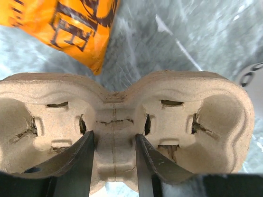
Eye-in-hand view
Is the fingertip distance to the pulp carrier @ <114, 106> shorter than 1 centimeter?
no

